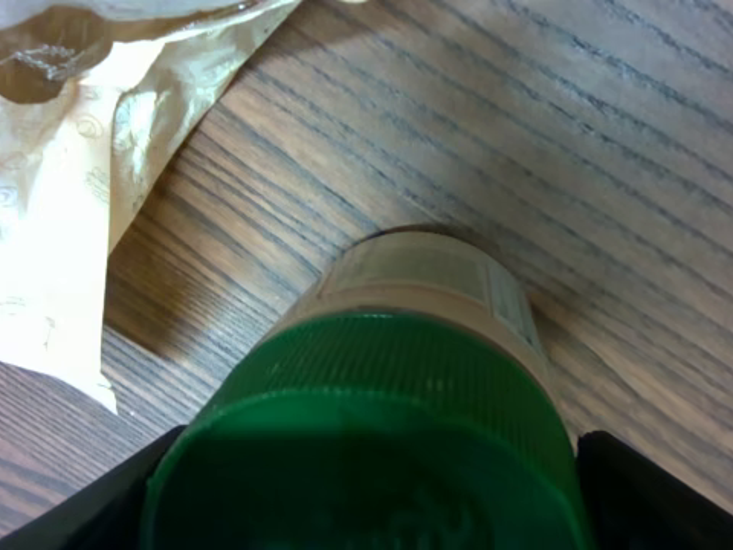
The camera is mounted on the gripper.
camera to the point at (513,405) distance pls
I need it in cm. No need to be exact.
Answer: Approximately 7 cm
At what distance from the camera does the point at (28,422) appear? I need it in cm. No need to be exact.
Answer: Approximately 19 cm
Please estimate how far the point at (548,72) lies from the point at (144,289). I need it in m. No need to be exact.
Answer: Approximately 0.13 m
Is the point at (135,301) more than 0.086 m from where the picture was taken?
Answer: Yep
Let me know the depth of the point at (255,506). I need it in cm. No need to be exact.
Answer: Approximately 7 cm
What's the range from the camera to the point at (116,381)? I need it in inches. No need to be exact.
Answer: Approximately 7 in
